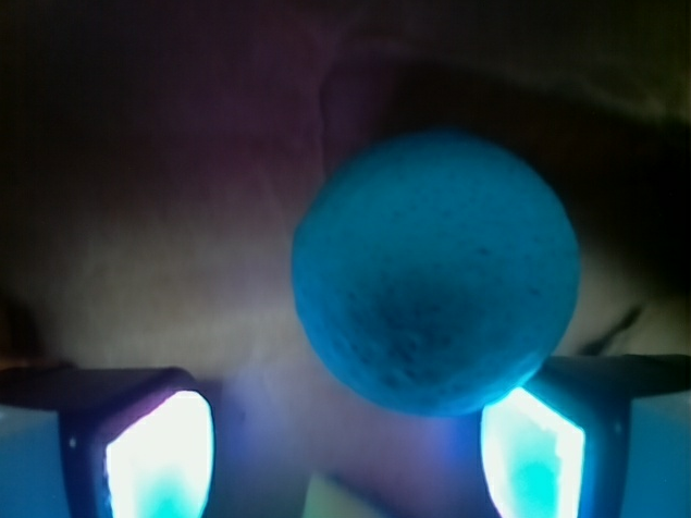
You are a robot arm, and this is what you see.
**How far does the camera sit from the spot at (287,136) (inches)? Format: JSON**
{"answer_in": 3.3}

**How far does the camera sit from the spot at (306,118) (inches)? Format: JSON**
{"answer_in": 3.3}

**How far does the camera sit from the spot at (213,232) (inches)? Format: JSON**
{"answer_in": 3.5}

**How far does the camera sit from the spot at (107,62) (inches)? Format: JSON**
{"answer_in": 3.1}

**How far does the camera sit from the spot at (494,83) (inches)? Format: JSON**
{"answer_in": 3.2}

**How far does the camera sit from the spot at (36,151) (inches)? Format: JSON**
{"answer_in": 3.2}

